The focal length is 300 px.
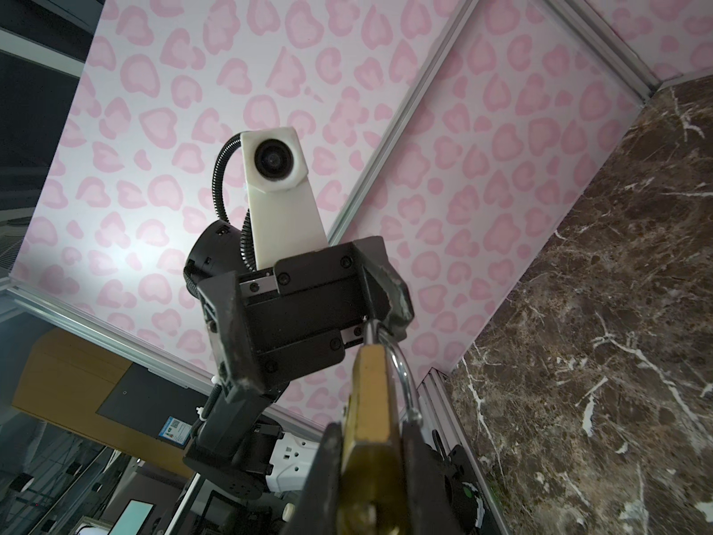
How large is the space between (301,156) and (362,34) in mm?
526

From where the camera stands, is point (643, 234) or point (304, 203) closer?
point (304, 203)

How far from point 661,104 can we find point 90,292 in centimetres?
119.7

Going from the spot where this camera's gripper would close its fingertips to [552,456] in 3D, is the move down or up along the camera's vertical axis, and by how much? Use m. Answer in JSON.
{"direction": "down", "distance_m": 0.196}

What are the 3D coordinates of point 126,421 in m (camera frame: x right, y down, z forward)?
(-0.575, 0.362, 0.775)

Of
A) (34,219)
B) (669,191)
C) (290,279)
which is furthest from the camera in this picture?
(34,219)

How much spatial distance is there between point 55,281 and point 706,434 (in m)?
1.077

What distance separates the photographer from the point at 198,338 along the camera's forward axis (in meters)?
0.722

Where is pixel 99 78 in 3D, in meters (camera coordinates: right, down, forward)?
(-0.480, -0.331, 0.584)

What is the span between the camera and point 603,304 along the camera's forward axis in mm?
441

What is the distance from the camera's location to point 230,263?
252 mm

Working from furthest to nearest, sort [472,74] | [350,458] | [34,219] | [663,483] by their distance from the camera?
[34,219], [472,74], [663,483], [350,458]

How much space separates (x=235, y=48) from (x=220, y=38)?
3.0 centimetres

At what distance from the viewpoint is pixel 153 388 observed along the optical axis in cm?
81.0

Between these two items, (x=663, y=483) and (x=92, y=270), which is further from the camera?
(x=92, y=270)

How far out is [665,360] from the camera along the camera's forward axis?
1.117 feet

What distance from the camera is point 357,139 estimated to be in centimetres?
62.4

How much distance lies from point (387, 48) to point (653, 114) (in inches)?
19.94

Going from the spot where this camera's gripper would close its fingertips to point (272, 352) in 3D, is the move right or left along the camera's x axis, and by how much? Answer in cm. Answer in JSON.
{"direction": "left", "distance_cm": 5.3}

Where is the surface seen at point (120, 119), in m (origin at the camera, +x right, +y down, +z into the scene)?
(-0.457, -0.270, 0.603)

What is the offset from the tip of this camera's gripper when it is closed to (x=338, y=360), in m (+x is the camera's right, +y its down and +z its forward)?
(-0.014, 0.004, 0.097)

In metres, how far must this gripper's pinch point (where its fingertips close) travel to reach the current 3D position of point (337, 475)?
0.026

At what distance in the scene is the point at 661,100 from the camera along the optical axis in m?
0.528

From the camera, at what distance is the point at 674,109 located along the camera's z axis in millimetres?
494

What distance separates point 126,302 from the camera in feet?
2.272

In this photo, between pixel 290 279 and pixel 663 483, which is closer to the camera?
pixel 290 279

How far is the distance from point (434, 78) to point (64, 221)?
0.806 metres
